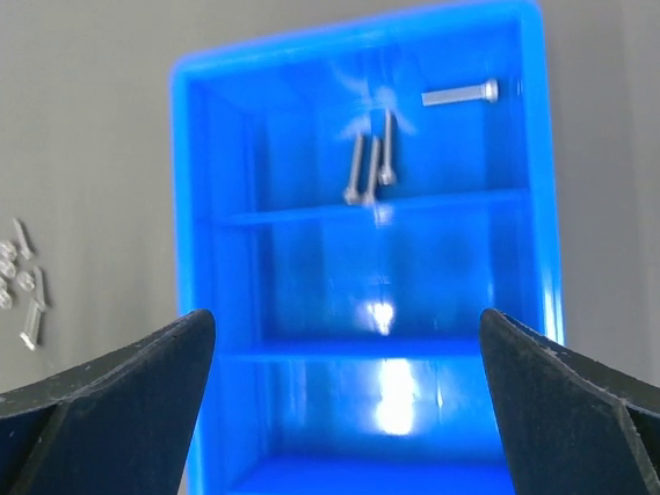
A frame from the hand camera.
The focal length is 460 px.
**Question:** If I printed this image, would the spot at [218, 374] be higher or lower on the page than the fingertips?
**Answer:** lower

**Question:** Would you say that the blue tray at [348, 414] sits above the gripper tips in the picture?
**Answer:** no

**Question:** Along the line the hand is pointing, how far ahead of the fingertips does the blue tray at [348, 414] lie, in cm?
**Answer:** 3.7 centimetres

